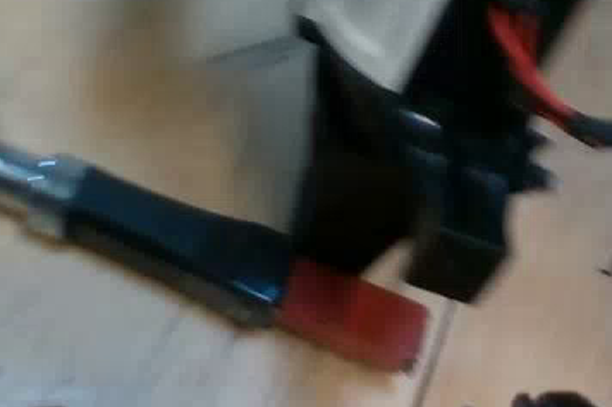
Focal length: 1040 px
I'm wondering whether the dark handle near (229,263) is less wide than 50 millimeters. yes
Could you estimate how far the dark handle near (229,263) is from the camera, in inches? I'd say 12.6 inches.
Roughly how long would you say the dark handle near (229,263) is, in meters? Around 0.070 meters, longest side.
